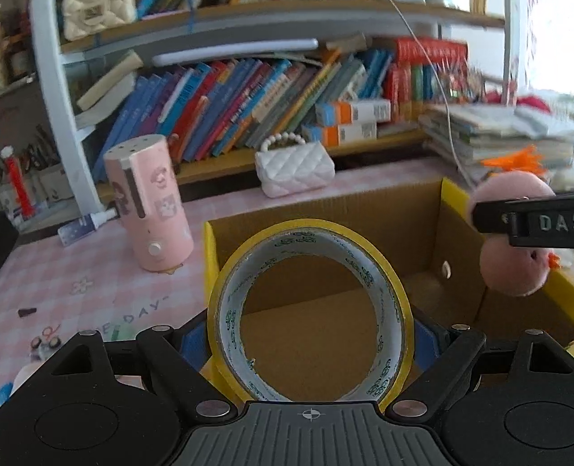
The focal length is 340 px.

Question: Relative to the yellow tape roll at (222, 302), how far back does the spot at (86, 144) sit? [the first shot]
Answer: 43.0 cm

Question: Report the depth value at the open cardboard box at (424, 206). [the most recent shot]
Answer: 32.2 cm

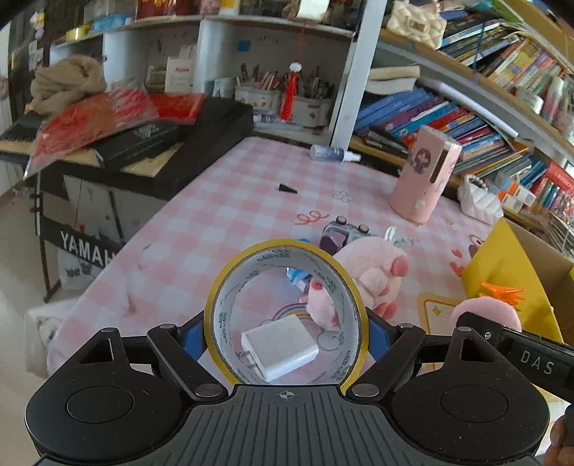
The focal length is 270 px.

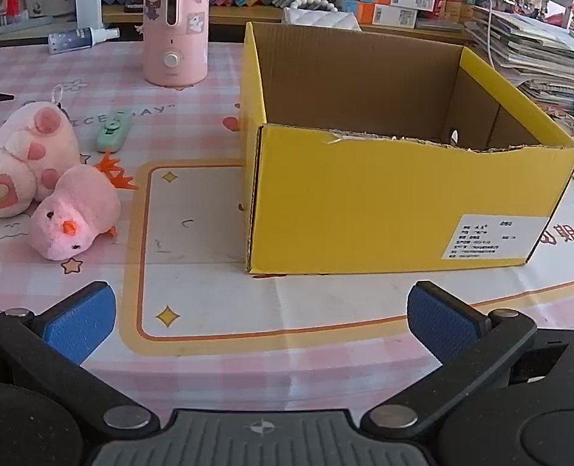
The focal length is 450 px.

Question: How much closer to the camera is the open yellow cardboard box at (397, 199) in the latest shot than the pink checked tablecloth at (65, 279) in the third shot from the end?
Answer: 14.2 cm

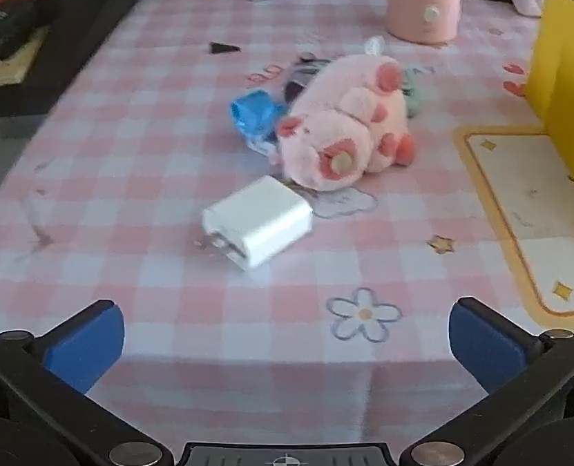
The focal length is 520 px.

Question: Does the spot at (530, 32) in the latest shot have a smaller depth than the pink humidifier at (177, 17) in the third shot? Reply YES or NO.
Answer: NO

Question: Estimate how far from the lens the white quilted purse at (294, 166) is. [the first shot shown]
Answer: 54.9 cm

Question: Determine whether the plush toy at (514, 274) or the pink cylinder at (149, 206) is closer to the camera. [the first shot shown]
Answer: The plush toy

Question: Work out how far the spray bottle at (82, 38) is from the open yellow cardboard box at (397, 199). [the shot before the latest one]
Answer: 58.2 cm

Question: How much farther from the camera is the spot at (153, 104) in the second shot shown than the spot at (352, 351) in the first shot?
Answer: 20.4 cm

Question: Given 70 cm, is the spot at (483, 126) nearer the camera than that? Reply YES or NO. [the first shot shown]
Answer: YES

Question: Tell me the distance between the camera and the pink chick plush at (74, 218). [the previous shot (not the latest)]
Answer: 28.8 cm

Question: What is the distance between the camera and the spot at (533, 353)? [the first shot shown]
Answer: 7.2 cm

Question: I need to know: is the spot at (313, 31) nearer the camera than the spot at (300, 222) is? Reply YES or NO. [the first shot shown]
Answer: NO

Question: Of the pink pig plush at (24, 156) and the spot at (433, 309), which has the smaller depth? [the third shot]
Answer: The spot at (433, 309)

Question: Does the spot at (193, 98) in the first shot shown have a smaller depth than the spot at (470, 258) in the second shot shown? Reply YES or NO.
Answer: NO

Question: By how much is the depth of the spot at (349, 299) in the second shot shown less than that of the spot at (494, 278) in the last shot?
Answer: 17.6 cm

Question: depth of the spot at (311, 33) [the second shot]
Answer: 60.9 cm

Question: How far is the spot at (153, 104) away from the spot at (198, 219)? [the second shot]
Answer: 39.0 cm

